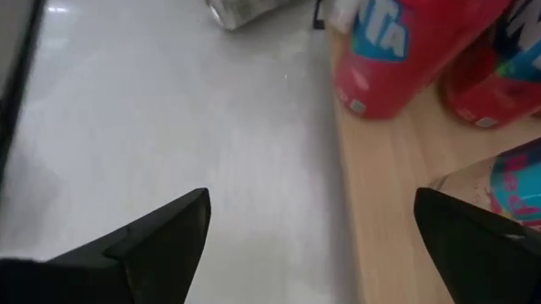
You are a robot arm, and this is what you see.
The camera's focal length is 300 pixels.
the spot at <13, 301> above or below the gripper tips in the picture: Below.
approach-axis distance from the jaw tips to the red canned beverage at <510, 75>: 3.4 in.
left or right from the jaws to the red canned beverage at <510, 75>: Right.
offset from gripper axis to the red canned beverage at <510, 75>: Right: 5.0 in and up: 1.6 in.
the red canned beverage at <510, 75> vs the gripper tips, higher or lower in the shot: Higher.
